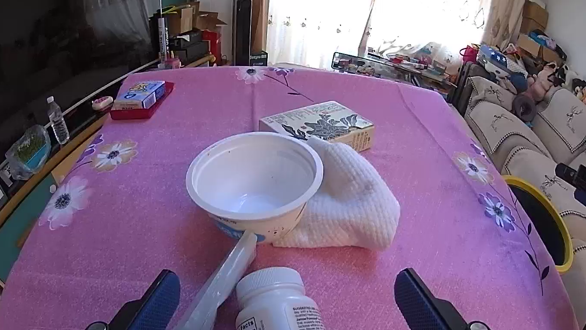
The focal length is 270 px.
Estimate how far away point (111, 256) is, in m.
0.173
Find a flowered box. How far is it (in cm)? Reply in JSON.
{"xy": [317, 124], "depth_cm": 27.1}
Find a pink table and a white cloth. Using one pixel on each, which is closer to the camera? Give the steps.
Pink table: pixel (424, 158), depth ≈ 30.7 cm
White cloth: pixel (351, 205), depth ≈ 18.5 cm
Compare the depths: 18.5 < 30.7
Answer: white cloth
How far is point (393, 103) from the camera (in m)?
0.406
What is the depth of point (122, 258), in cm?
17.4
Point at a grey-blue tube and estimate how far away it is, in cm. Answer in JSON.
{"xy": [196, 326], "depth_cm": 12.2}
